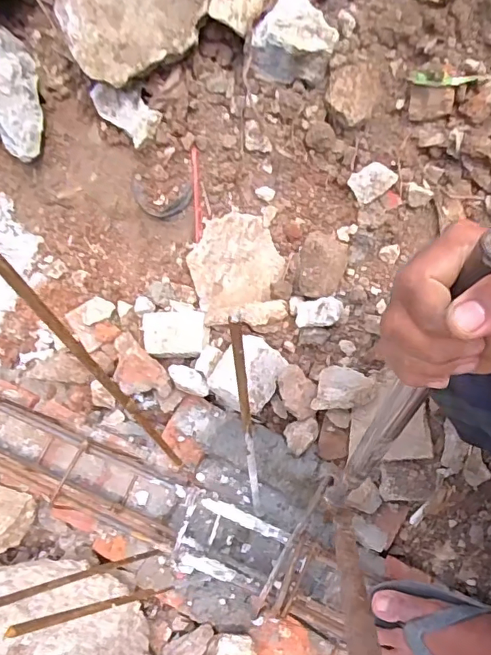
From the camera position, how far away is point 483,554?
0.684m

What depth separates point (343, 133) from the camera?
0.825 metres

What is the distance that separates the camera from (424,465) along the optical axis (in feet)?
2.285

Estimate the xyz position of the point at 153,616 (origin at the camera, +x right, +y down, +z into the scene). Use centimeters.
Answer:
(-14.0, 44.0, 70.4)

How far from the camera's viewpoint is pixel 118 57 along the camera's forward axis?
2.549 feet

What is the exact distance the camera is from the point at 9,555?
2.474 feet

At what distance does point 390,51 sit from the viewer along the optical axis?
768 mm

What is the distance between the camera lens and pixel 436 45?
0.739 meters

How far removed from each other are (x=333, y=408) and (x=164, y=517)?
316mm

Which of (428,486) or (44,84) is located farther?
(44,84)

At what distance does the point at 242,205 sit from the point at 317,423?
0.369 m

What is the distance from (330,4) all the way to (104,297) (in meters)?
0.550

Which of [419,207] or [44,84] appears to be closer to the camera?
[419,207]

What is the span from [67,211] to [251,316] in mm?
364

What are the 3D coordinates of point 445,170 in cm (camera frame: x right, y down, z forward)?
(29.7, -21.8, 76.9)

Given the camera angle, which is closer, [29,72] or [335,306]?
[335,306]

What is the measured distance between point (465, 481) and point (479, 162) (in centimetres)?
45.6

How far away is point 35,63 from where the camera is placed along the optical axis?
2.823 feet

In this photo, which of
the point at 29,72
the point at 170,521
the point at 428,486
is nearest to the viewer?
the point at 428,486

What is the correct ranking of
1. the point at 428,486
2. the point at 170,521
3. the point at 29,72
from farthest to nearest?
the point at 29,72 > the point at 170,521 > the point at 428,486

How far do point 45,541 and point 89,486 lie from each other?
12.4cm

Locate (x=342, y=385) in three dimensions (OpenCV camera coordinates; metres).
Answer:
(0.144, 0.091, 0.719)

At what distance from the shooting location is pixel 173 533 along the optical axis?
0.729 metres
